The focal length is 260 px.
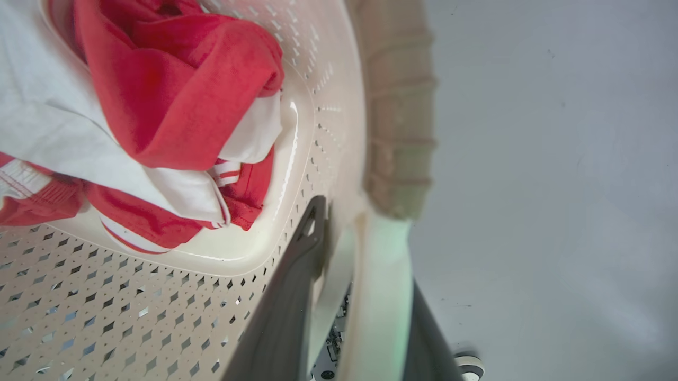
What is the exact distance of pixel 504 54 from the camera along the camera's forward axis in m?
0.428

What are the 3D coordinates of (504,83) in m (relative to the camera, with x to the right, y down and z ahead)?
(0.288, -0.179, 0.443)

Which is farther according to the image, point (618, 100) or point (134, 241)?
point (618, 100)

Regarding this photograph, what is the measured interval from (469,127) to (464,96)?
55mm

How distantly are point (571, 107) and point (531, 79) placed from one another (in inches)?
3.90

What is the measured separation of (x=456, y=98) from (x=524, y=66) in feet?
0.401

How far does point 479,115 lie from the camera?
0.460 m

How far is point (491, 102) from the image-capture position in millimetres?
453

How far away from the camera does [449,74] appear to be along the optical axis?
0.436 metres

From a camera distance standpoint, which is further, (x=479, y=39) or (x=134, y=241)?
(x=479, y=39)

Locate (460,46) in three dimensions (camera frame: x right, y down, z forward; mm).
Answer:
(202, -231, 423)

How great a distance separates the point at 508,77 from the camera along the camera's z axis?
439 millimetres

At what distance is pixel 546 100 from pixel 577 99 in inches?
2.39

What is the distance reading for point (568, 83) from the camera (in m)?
0.444

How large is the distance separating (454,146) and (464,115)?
0.182ft

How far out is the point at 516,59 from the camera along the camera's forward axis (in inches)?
16.93

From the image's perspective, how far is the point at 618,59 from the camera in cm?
43.1

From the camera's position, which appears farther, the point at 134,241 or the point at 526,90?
the point at 526,90

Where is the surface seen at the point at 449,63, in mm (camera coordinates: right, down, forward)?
(187, -207, 431)

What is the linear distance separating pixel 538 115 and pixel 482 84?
12.4cm

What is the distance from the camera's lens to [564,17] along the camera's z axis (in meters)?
0.408
